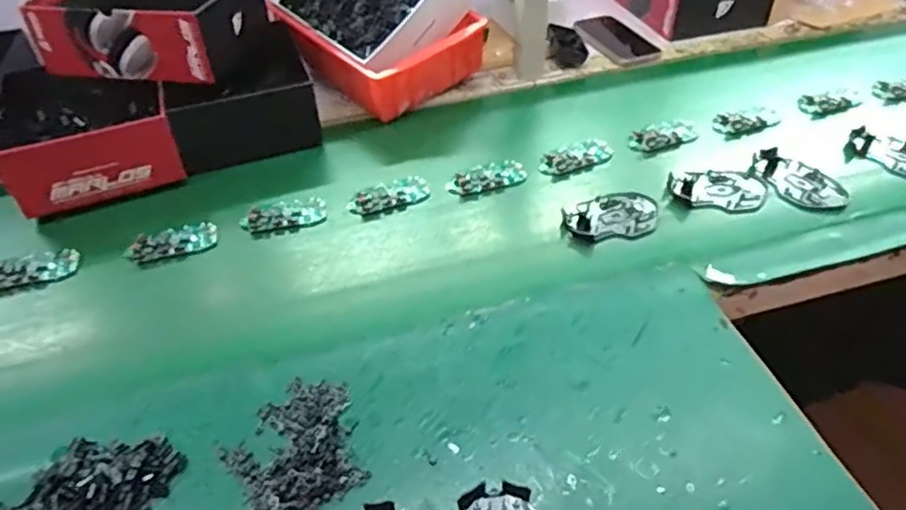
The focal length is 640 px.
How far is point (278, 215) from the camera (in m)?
0.75
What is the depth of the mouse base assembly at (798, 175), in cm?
77.9
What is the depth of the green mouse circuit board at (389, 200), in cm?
78.1
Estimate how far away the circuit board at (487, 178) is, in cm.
80.1
